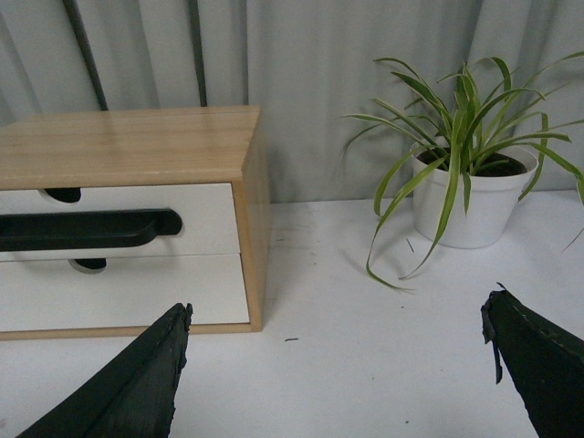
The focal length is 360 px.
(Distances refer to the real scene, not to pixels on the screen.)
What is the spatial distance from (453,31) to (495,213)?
292 millimetres

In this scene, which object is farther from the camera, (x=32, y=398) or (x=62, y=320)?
(x=62, y=320)

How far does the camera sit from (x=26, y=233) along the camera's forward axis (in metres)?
0.328

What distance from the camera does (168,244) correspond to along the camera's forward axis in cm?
36.6

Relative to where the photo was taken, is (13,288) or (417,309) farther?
(417,309)

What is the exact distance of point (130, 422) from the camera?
0.235 feet

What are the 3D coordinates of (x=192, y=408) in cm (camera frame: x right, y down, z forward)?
(-10.1, 18.6, 36.2)

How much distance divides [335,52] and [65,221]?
0.450 m

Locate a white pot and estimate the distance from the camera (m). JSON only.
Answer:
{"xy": [474, 205], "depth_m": 0.524}

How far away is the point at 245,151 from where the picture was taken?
1.204 feet

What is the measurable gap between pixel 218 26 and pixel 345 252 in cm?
38.8

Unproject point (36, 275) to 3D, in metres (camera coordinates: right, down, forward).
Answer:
(-0.274, 0.056, 0.386)

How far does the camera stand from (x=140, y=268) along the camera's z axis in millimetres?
384

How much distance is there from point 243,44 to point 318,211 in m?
0.319

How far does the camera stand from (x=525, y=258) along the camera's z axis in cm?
55.4

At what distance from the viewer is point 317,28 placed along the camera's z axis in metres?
0.547

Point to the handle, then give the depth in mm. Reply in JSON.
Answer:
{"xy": [87, 229], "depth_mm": 328}

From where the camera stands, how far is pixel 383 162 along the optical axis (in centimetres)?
68.7

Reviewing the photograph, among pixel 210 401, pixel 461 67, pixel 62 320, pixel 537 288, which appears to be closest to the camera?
pixel 210 401
